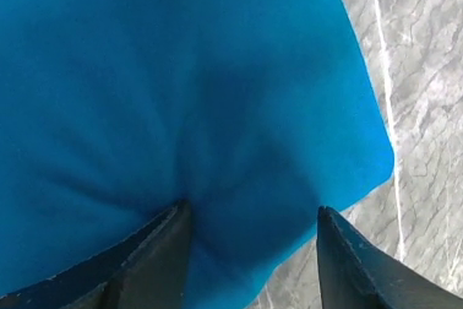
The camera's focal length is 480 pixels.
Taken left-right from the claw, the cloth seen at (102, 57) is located 4 centimetres to the left.
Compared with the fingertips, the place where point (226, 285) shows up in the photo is lower.
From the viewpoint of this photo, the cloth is 13 centimetres away.
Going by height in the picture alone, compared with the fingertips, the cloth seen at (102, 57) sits higher.
